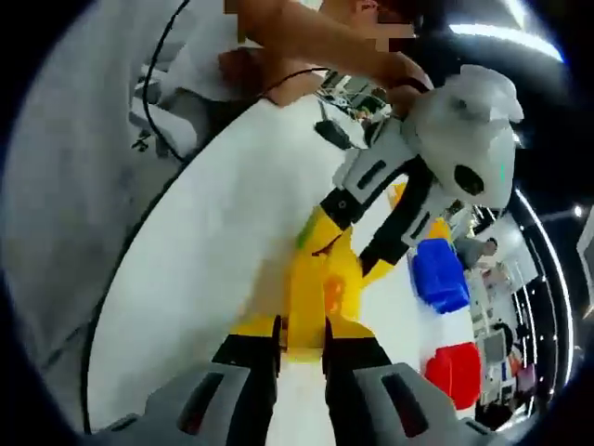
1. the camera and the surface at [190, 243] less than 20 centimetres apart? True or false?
true
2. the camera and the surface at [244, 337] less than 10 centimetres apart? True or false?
true
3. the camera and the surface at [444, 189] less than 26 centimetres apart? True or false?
true
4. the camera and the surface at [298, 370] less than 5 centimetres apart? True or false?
false
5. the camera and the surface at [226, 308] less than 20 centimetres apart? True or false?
true
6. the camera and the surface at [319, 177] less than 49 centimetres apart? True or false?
true
